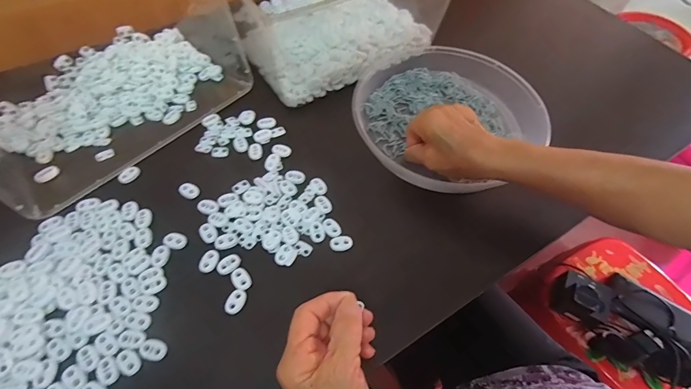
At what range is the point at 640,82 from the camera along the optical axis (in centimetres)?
65.7

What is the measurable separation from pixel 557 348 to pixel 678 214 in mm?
267

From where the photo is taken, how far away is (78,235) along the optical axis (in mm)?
358

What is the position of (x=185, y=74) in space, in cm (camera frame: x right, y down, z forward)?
(-22.2, -16.6, 48.6)

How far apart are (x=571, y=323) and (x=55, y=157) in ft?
2.756

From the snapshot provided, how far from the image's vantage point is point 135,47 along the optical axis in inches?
18.52

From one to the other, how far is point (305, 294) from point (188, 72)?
1.156 feet

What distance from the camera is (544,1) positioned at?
720 millimetres

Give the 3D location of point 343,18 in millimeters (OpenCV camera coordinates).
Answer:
(-2, -254, 506)

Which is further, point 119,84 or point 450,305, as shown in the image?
point 119,84

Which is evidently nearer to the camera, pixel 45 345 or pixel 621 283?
pixel 45 345

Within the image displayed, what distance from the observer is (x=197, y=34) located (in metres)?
0.522

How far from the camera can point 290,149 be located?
434mm

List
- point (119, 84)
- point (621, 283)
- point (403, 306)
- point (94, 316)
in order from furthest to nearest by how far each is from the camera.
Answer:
point (621, 283), point (119, 84), point (403, 306), point (94, 316)

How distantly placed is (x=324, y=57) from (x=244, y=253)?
11.02 inches

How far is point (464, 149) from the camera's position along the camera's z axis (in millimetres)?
343

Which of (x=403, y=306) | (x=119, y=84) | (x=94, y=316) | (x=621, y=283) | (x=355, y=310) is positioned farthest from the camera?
(x=621, y=283)

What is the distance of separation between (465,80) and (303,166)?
276mm

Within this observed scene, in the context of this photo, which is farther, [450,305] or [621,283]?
[621,283]

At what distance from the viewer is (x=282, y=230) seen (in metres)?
0.369

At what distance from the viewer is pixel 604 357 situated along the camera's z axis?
607 millimetres

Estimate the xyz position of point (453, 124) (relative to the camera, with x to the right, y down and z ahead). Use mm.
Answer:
(108, -71, 352)

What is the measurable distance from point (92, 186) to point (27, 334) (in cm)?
15.9
